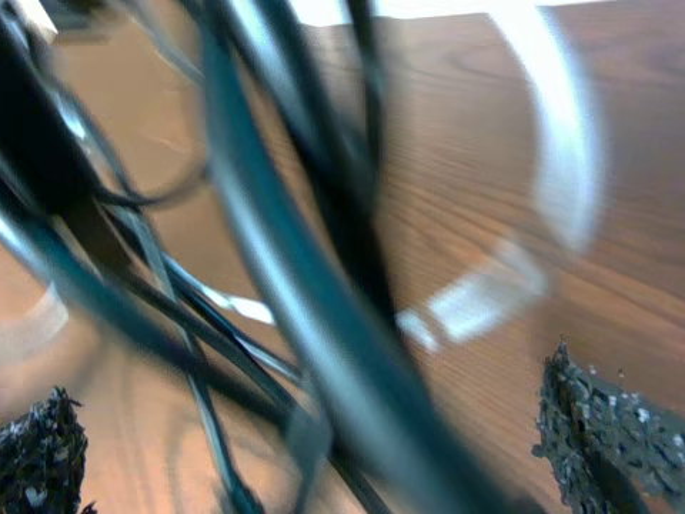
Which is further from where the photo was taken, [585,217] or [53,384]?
[53,384]

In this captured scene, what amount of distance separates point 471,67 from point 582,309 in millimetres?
324

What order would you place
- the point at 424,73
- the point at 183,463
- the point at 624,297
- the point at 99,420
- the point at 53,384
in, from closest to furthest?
the point at 624,297 < the point at 183,463 < the point at 99,420 < the point at 53,384 < the point at 424,73

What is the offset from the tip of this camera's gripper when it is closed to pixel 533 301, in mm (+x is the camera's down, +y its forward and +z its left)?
(-7, 200, -125)

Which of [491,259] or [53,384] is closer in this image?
[491,259]

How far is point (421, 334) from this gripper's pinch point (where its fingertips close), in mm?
222

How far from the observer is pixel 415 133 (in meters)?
0.47

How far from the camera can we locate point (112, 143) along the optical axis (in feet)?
2.84

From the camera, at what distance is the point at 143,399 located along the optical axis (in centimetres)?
36.4

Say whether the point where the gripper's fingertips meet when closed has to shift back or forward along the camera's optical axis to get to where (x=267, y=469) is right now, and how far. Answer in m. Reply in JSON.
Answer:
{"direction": "forward", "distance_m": 0.189}

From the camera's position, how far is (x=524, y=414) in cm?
25.1

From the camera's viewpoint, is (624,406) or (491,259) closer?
(624,406)

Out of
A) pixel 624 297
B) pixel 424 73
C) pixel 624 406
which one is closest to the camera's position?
pixel 624 406

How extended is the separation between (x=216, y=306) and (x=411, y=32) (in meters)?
0.46

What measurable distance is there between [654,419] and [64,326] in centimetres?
54.7

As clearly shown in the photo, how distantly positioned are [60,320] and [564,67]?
0.58 metres

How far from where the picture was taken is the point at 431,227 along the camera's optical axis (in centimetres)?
36.9

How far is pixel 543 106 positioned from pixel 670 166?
123mm

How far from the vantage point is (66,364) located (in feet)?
1.44

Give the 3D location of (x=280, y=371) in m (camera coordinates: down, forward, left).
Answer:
(0.082, 0.330, 0.045)

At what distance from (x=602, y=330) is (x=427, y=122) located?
0.902 ft

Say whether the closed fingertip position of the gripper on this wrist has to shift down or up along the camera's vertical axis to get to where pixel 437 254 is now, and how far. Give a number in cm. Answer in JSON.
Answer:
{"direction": "up", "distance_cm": 3.6}

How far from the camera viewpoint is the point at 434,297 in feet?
1.06

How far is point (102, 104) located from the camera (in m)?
0.83

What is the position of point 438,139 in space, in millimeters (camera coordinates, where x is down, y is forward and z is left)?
(-110, 445, -89)

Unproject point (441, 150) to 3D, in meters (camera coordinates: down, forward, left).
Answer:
(-0.096, 0.431, -0.088)

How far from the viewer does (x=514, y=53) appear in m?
0.49
